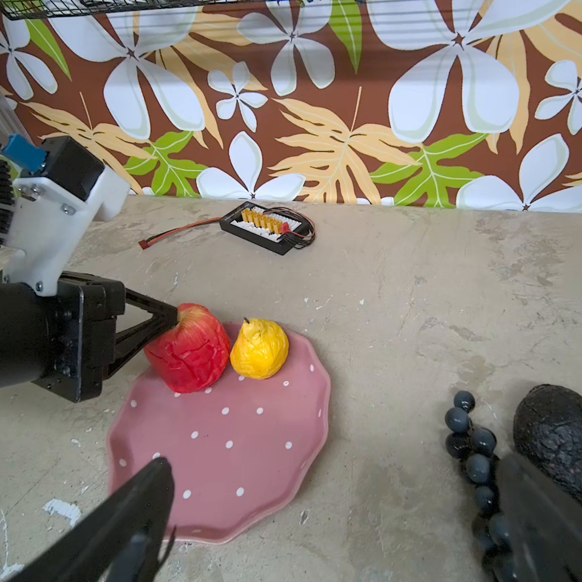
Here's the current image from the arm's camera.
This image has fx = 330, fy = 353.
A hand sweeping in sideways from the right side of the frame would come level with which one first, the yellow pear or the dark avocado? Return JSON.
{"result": "the dark avocado"}
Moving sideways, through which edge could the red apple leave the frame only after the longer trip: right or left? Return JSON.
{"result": "right"}
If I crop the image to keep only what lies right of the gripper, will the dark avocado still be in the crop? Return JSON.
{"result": "yes"}
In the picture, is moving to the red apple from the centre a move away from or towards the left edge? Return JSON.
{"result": "towards"}
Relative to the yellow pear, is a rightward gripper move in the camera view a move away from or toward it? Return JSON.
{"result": "away from"}
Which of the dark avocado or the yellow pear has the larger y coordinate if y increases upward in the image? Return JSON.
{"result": "the yellow pear"}
